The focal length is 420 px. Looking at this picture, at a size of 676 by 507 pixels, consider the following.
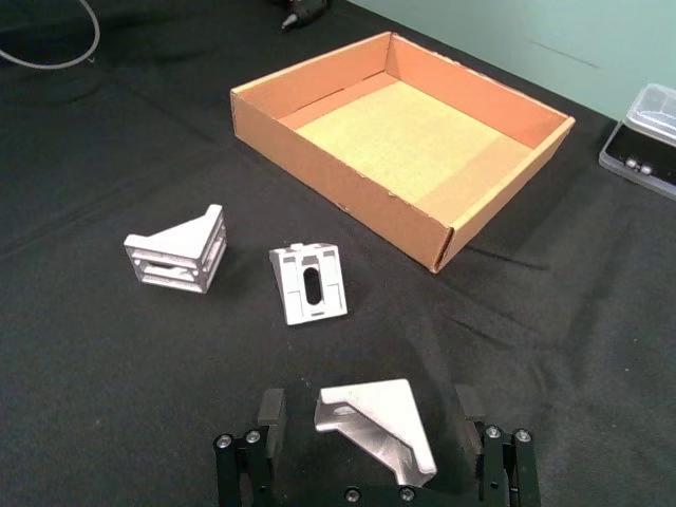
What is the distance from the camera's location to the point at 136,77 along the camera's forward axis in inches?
14.96

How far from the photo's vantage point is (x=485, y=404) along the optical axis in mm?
215

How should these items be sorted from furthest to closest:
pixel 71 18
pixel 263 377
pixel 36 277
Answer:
1. pixel 71 18
2. pixel 36 277
3. pixel 263 377

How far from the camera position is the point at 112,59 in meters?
0.395

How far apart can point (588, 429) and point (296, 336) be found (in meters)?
0.160

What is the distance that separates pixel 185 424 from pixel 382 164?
23.4 centimetres

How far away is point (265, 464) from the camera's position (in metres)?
0.124

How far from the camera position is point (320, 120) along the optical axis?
1.205ft

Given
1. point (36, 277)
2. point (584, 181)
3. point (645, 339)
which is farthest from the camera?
point (584, 181)

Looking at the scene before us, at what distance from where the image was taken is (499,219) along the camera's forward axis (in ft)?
1.023

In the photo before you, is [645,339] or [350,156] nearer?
[645,339]

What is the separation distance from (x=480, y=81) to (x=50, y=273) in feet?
1.221

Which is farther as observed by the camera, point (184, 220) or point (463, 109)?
point (463, 109)

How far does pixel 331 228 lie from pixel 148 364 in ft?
0.456

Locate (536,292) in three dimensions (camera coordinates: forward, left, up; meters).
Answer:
(0.270, -0.130, -0.025)

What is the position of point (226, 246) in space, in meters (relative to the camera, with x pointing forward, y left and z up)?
(0.263, 0.070, 0.005)

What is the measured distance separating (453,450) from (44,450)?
183 millimetres

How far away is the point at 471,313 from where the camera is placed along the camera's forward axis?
252mm

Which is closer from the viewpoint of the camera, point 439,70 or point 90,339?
point 90,339

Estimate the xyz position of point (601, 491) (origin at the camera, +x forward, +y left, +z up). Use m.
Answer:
(0.195, -0.125, -0.112)

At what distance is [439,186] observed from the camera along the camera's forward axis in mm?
325

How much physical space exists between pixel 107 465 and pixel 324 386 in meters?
0.101

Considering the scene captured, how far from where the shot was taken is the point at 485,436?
0.133m
